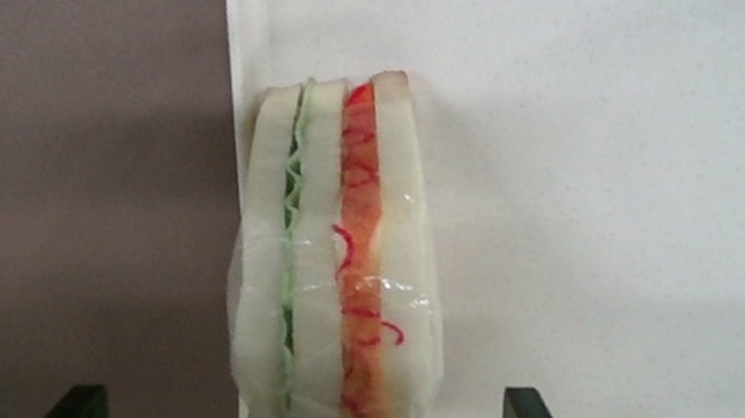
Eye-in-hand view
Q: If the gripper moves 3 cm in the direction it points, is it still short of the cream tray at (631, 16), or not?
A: yes
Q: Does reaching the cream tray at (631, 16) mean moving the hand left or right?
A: right
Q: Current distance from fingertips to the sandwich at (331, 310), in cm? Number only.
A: 3.0
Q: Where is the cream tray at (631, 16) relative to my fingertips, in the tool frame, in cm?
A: 9.4 to the right, then 9.5 up, then 5.4 forward
